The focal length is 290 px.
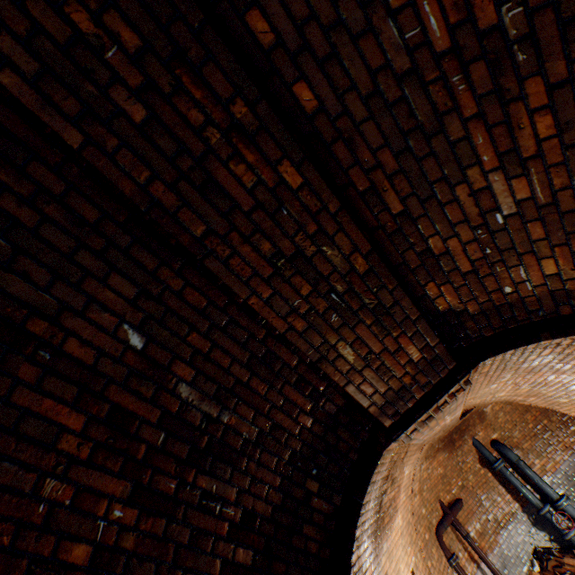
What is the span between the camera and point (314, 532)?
2.24 meters

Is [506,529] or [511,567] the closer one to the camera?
[511,567]

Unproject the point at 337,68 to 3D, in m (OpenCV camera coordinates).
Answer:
(0.25, -1.10, 1.45)

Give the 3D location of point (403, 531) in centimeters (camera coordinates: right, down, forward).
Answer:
(202, 424, 499)

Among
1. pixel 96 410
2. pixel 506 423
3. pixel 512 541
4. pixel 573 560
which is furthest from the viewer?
pixel 506 423

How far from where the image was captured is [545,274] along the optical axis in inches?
82.2

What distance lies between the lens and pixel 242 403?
6.28ft

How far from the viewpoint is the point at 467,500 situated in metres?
8.40

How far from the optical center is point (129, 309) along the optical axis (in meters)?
1.54

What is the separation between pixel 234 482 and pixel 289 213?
175 centimetres

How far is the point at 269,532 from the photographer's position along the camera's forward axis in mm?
1994

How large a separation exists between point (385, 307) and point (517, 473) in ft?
36.0

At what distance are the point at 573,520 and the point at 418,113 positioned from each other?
1237cm

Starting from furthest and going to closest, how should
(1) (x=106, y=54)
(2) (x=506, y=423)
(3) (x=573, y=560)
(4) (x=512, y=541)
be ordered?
(2) (x=506, y=423) > (4) (x=512, y=541) > (3) (x=573, y=560) > (1) (x=106, y=54)

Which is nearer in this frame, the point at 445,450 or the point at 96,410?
the point at 96,410

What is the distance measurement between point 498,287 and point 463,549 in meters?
8.85

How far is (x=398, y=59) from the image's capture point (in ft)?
4.68

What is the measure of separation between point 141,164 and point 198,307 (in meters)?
0.80

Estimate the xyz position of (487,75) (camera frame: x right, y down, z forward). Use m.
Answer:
(1.00, -1.05, 1.43)

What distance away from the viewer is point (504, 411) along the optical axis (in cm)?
934

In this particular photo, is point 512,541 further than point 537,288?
Yes

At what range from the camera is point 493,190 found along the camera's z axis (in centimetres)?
177

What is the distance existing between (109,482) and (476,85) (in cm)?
274
